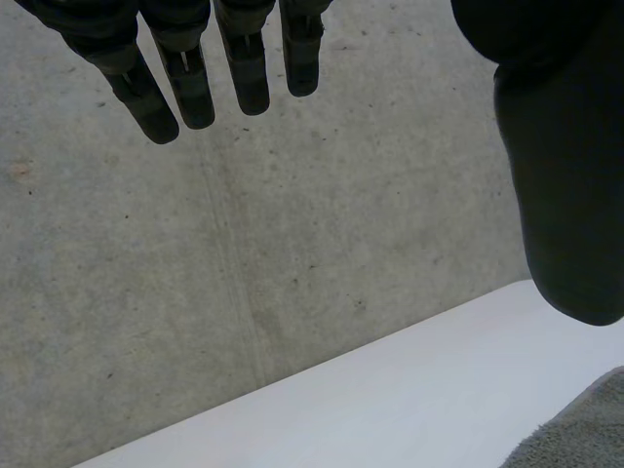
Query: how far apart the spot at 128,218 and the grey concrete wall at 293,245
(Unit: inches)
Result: My estimate is 10.5 inches.
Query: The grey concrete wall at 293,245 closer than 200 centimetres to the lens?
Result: Yep.
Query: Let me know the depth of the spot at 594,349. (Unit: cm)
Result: The camera is 52.4 centimetres from the spot at 594,349.
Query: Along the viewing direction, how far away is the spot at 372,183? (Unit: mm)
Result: About 748 millimetres.
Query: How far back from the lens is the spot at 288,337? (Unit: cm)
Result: I'd estimate 65.1 centimetres.
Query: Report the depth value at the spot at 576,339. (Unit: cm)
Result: 55.4 centimetres.
